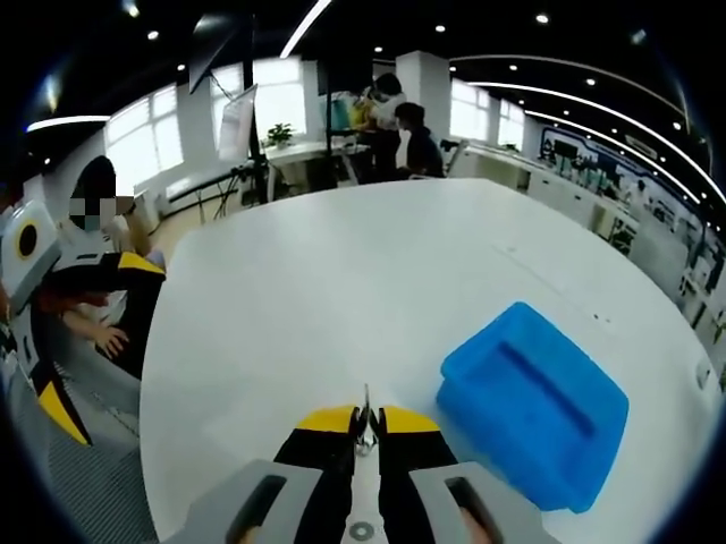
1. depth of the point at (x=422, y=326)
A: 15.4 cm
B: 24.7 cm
B
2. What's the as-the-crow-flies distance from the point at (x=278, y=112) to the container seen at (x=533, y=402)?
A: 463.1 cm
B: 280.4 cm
A
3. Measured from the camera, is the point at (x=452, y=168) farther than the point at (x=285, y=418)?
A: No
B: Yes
B
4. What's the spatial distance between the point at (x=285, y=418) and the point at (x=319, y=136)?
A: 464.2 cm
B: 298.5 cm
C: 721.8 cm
A
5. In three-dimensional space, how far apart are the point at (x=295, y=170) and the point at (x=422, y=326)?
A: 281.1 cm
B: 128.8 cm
A
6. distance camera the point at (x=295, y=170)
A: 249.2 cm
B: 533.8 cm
A
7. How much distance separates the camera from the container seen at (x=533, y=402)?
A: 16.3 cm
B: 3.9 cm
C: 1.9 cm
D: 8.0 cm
A
